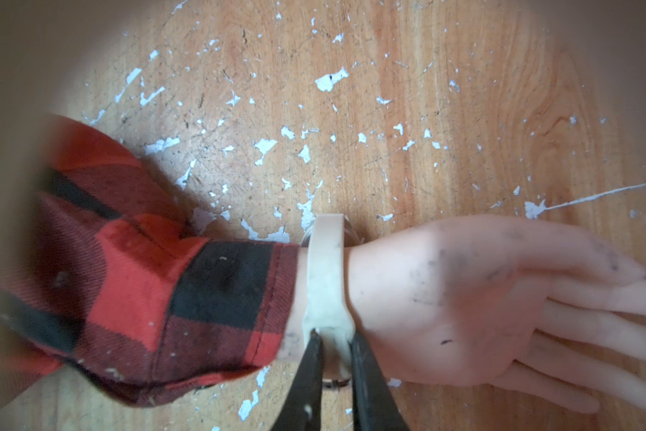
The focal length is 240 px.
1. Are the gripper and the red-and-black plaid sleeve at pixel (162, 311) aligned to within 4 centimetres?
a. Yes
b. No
b
